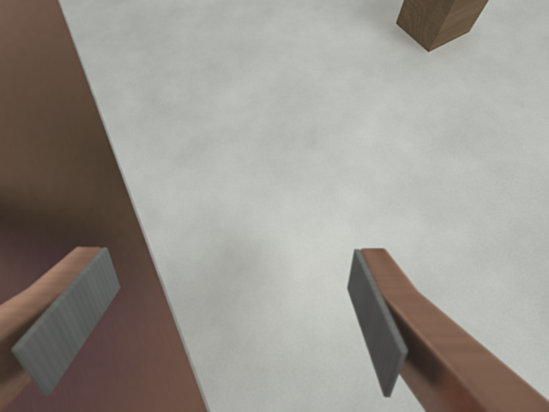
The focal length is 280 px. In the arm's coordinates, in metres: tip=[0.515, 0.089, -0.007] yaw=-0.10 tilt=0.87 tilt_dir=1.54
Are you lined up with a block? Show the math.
Block: pixel (438, 20)
Where the gripper would land if lowered vertically: (251, 283)
Offset right in the picture ≈ 0.116 m
Offset up in the picture ≈ 0.156 m
Picture right, in the arm's axes = (cos(yaw), sin(yaw)) = (cos(-0.10), sin(-0.10)) = (0.995, -0.100)
Picture up, in the arm's axes = (-sin(yaw), cos(yaw)) = (0.100, 0.995)
Move = offset right × picture right + offset up × picture up = 0.116 × (0.995, -0.100) + 0.156 × (0.100, 0.995) = (0.131, 0.144) m
Target = tip + move = (0.515, 0.089) + (0.131, 0.144) = (0.646, 0.233) m
Distance to move = √(0.131² + 0.144²) = 0.195 m
Lined up (within 0.02 m)? 0.195 ≥ 0.02, so no
